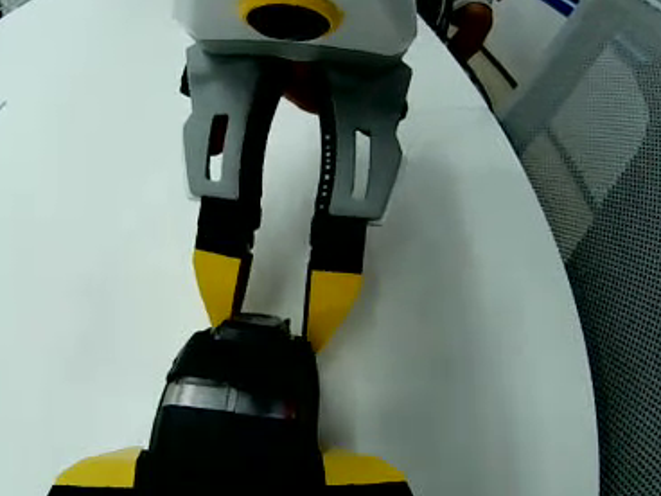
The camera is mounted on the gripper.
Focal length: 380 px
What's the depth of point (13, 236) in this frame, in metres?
0.21 metres.

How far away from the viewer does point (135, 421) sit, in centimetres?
15 centimetres.

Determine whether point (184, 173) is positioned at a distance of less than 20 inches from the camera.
Yes.

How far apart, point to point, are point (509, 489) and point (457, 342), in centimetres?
9 centimetres.

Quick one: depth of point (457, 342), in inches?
8 inches.

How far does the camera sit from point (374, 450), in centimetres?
16 centimetres.

